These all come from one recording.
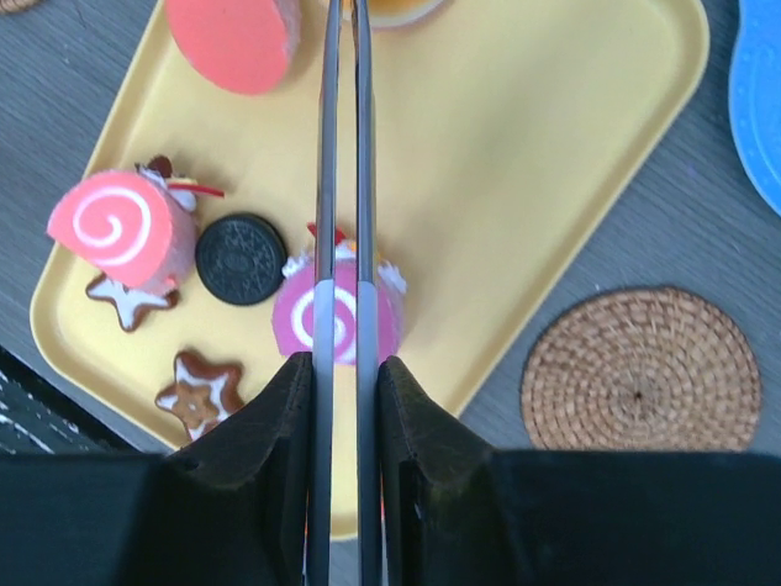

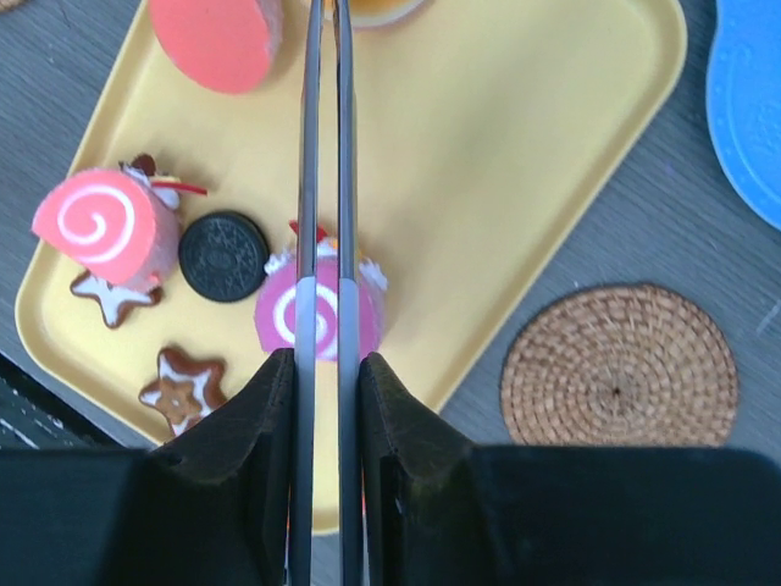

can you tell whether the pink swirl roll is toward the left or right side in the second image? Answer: left
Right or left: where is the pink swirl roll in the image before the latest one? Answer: left
